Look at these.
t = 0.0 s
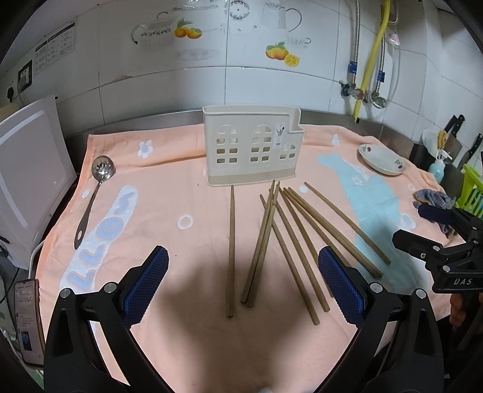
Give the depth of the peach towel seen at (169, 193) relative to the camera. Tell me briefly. The camera is 0.331 m from the peach towel seen at (169, 193).
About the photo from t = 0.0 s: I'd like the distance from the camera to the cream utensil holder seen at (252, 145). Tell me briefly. Around 0.320 m.
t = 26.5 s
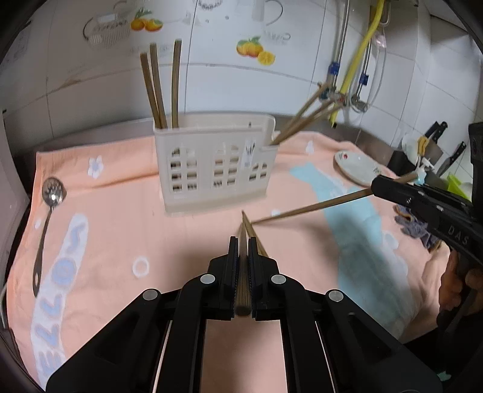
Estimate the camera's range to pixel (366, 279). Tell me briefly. It's about 0.227 m away.
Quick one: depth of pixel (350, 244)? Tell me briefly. About 0.285 m from the camera.
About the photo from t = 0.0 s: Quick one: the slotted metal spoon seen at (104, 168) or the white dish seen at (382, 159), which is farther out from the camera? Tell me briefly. Probably the white dish.
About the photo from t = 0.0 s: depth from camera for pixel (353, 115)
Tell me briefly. It's about 0.523 m away.
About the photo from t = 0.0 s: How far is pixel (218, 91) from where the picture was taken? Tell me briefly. Around 0.408 m.
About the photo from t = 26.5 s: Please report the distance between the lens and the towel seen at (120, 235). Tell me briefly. Roughly 0.232 m.
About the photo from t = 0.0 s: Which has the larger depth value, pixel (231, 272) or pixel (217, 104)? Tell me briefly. pixel (217, 104)
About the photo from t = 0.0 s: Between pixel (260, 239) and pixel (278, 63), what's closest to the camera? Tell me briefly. That's pixel (260, 239).
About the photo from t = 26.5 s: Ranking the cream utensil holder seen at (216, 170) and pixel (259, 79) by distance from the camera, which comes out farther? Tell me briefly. Pixel (259, 79), I'd say.
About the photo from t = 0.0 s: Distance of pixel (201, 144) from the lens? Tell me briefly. I'd estimate 0.427 m.
